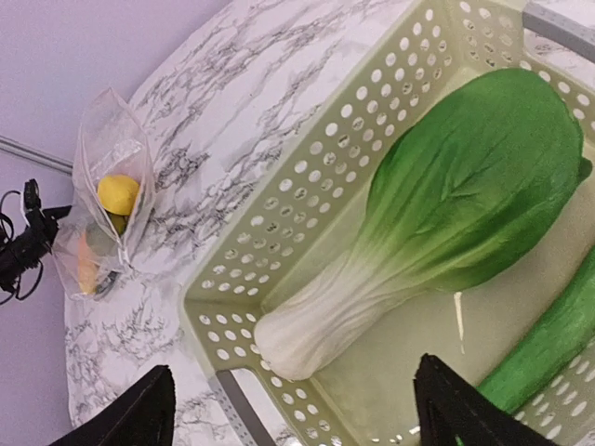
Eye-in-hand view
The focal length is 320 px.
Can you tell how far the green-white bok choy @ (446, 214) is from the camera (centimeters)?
That's 14.1 cm.

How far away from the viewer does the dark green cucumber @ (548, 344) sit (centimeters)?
Roughly 12.4 cm.

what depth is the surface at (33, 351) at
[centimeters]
About 53.8 cm from the camera.

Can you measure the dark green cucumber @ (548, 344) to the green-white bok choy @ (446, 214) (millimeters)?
96 mm

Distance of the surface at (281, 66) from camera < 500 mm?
Yes

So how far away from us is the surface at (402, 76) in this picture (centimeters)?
The camera is 18.6 cm from the surface at (402, 76).

